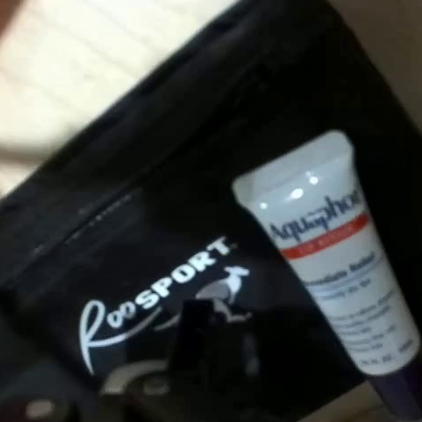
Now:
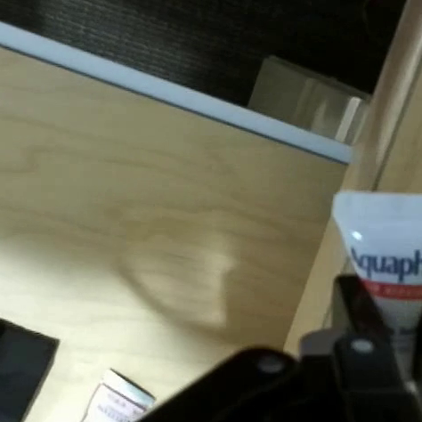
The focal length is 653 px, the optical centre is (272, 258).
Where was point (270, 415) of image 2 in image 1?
on the gripper
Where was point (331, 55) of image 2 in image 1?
out of view
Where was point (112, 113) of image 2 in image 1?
out of view
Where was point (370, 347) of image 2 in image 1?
on the gripper
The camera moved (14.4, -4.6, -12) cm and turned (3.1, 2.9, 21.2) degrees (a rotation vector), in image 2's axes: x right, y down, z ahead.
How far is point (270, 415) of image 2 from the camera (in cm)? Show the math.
Same point in image 1: it moves with the camera, so can't triangulate
Depth ~ 11.3 cm
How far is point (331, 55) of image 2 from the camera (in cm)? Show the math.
Same point in image 1: out of view, so can't triangulate
Depth ~ 98.3 cm
